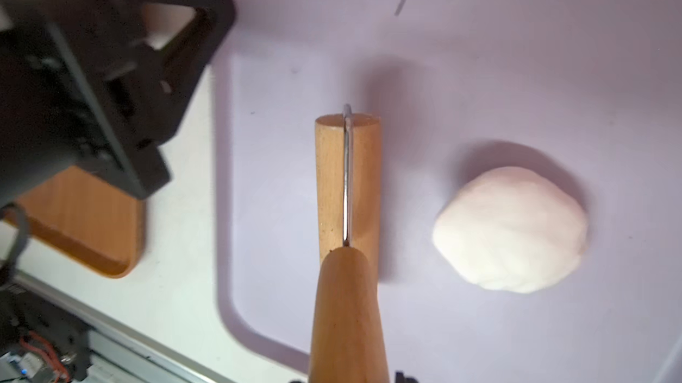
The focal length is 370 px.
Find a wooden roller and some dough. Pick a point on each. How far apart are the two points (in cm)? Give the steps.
Wooden roller: at (348, 182), depth: about 15.3 cm
Dough: at (511, 229), depth: about 17.2 cm
Difference in the image plane: about 7.9 cm
Depth difference = 17.2 - 15.3 = 1.9 cm
Straight-line distance = sqrt(difference in the image plane^2 + depth difference^2) = sqrt(7.9^2 + 1.9^2) = 8.1 cm
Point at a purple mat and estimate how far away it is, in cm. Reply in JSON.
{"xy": [584, 6], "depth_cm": 15.2}
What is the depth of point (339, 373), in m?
0.08
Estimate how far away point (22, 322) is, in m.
0.35
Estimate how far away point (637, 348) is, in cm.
18.8
